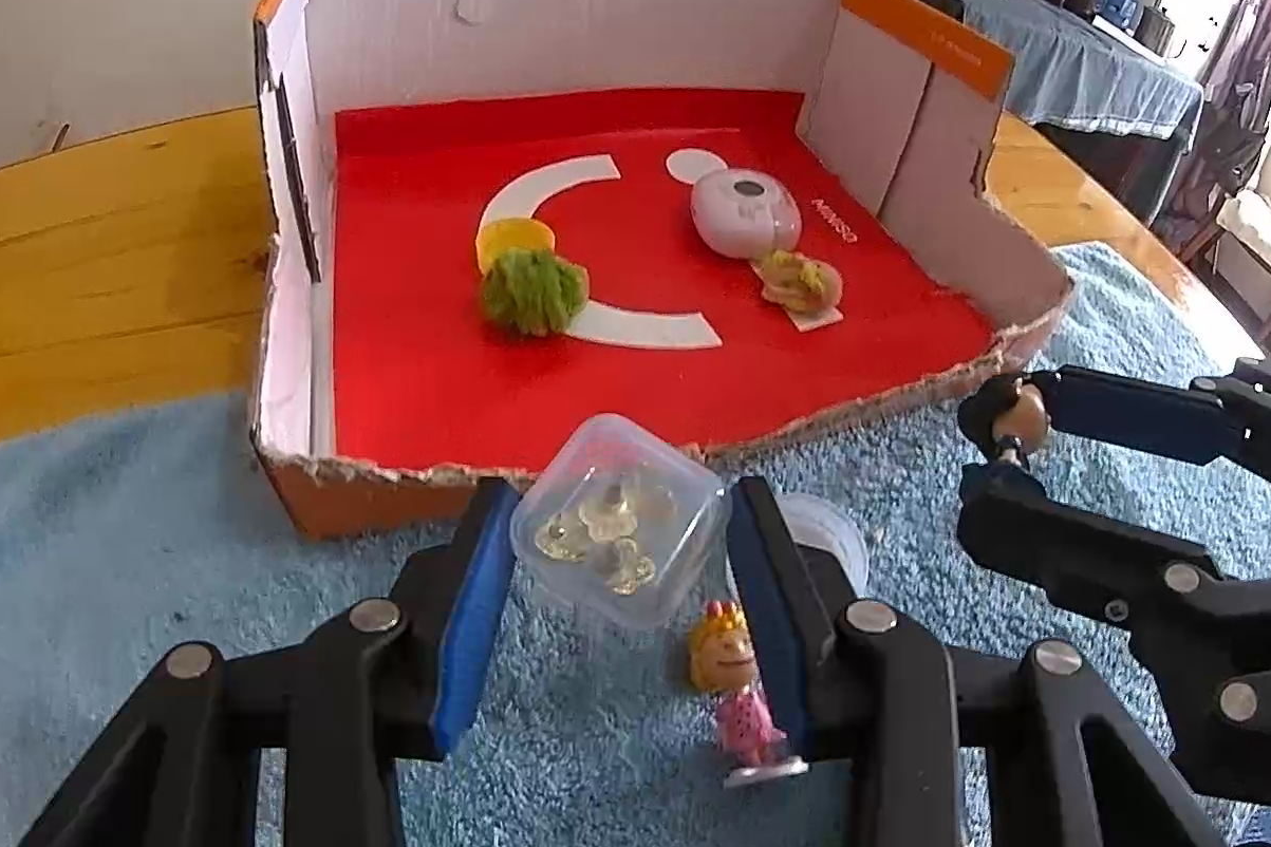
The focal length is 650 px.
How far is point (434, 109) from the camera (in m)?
0.29
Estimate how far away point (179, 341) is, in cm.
21.1
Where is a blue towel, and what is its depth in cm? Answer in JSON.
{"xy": [546, 810], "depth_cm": 12.2}
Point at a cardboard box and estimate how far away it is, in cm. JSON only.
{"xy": [435, 19], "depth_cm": 26.4}
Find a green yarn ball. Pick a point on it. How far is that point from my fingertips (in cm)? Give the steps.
Where the fingertips would meet: pixel (621, 499), depth ~ 13.1 cm
Green yarn ball: pixel (535, 290), depth ~ 21.2 cm
Forward = object depth - fingertip depth = 21.2 - 13.1 = 8.1 cm
Right of the fingertips ~ -2.8 cm
Down from the fingertips ~ -4.8 cm
Straight-line distance = sqrt(forward**2 + right**2 + down**2) = sqrt(8.1**2 + (-2.8)**2 + (-4.8)**2) = 9.8 cm
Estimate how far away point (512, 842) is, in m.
0.12
